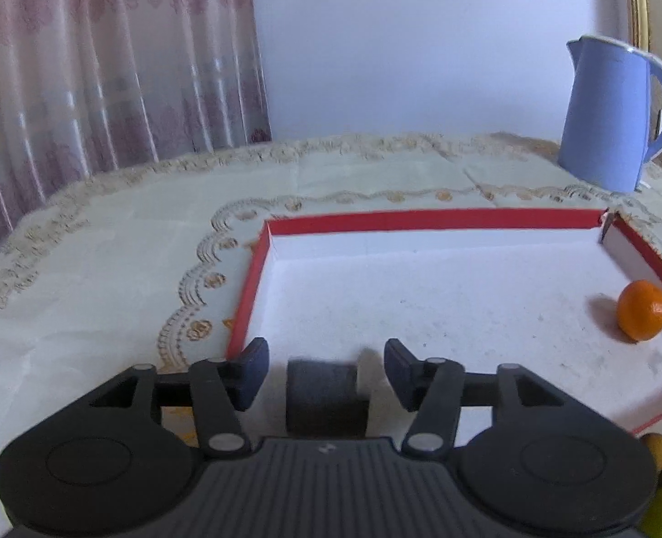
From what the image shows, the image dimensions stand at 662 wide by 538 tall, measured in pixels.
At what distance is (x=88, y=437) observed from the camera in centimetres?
5.1

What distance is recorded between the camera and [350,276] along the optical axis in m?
0.23

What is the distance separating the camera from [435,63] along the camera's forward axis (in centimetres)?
86.4

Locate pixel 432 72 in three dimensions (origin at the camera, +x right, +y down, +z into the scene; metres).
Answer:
(0.313, -0.603, 0.887)

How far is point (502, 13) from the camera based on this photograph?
689mm

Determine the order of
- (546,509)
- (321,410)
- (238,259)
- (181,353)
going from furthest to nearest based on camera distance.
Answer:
(238,259) > (181,353) > (321,410) > (546,509)

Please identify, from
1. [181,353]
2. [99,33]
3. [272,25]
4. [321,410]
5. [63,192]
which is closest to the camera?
[321,410]

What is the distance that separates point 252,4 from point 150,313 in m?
1.17

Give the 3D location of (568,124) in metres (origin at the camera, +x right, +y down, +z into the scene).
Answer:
(0.363, -0.218, 0.390)

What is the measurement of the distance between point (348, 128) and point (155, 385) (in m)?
1.13

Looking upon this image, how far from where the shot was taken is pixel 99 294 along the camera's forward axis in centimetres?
23.1

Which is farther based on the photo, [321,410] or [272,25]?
[272,25]

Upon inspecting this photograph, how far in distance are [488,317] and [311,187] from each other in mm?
238

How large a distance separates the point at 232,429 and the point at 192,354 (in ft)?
0.44

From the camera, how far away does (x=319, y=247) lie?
24.5 cm

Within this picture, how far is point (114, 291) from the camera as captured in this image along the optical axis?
0.771 feet

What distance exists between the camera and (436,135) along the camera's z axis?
53.8 centimetres

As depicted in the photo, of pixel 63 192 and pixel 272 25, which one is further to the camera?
pixel 272 25

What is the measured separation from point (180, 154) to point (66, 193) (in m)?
0.44

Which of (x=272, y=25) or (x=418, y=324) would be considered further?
(x=272, y=25)

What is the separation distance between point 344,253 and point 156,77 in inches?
31.52

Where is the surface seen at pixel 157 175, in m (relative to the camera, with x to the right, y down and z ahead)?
(-0.258, -0.139, 0.446)

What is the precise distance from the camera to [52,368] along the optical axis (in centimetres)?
16.8
